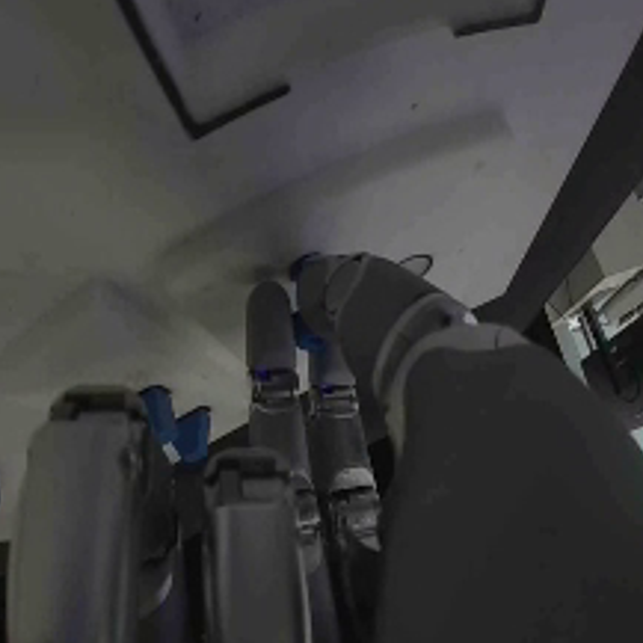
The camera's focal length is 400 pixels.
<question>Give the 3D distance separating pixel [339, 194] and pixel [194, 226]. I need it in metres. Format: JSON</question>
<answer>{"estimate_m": 0.041}</answer>
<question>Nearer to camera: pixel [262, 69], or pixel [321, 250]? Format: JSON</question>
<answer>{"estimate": "pixel [262, 69]"}</answer>
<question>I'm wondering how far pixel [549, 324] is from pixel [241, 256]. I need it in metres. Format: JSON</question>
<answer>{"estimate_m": 1.399}</answer>
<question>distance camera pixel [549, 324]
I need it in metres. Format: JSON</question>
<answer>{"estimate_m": 1.256}</answer>
